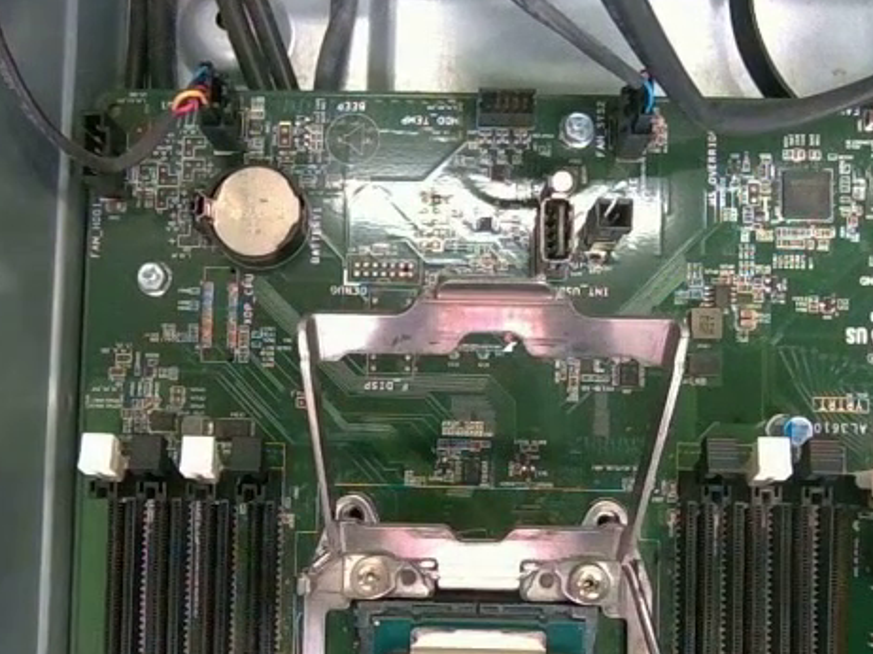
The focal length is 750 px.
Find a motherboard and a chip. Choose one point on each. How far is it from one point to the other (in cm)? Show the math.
Motherboard: at (841, 526), depth: about 15.6 cm
Chip: at (807, 189), depth: about 16.7 cm
Gap across the image: about 7.4 cm
Depth gap = 16.7 - 15.6 = 1.1 cm
Distance = sqrt(gap across the image^2 + depth gap^2) = sqrt(7.4^2 + 1.1^2) = 7.5 cm
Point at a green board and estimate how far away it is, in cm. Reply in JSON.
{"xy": [766, 237], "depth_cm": 16.7}
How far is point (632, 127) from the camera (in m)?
0.155
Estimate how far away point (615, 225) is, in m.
0.159
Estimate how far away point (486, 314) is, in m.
0.165
